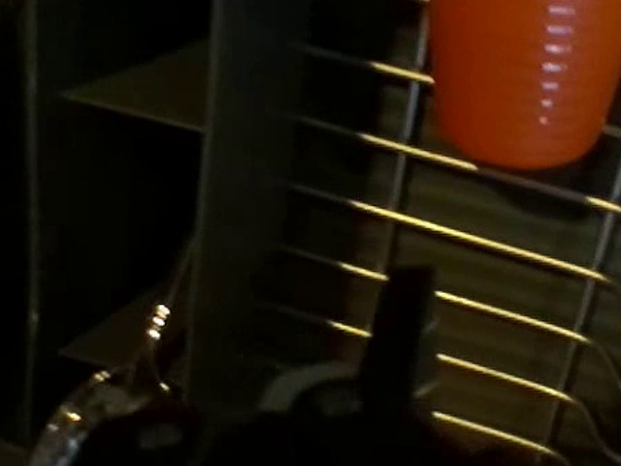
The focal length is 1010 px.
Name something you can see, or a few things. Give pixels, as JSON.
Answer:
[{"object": "orange cup", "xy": [543, 19]}]

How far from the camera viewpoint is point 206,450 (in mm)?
112

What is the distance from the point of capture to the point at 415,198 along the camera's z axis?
0.375 metres

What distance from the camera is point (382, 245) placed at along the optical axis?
1.269 ft

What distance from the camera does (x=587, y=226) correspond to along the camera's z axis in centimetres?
35.5

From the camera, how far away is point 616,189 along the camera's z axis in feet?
1.124
